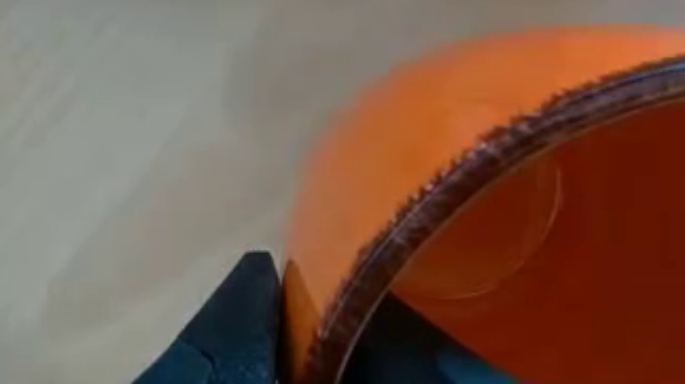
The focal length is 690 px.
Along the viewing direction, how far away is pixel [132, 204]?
About 20.4 cm from the camera.
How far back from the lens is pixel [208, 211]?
About 20.5 cm from the camera.
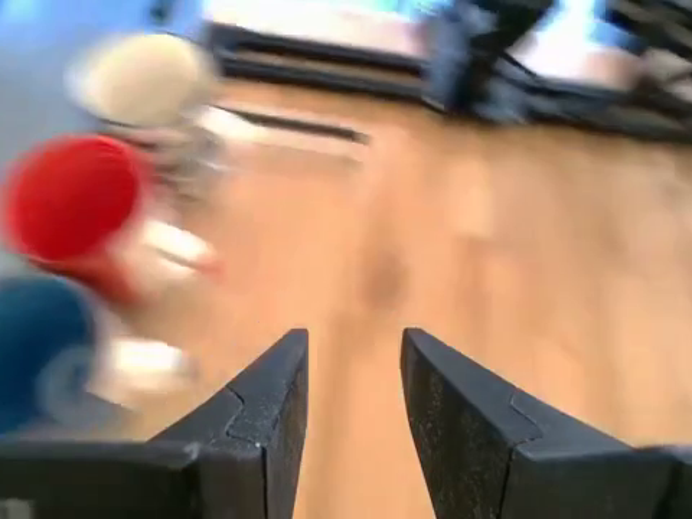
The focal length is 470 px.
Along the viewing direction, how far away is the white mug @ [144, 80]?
About 28.6 cm from the camera.
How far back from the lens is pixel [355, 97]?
About 65.1 cm from the camera.
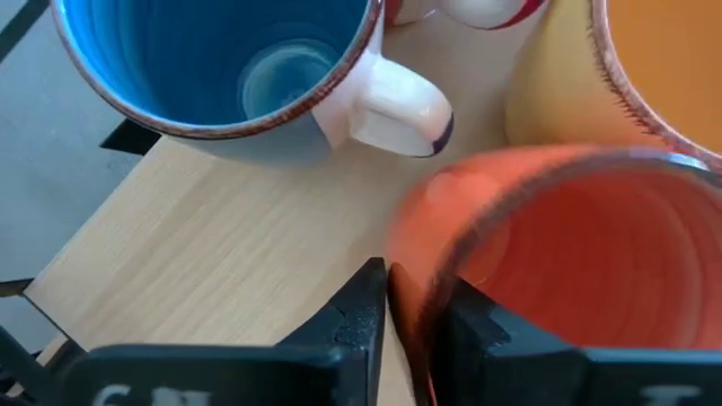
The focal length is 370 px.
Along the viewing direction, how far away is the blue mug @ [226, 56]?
About 16.3 cm from the camera.
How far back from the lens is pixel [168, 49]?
About 12.5 cm from the camera.
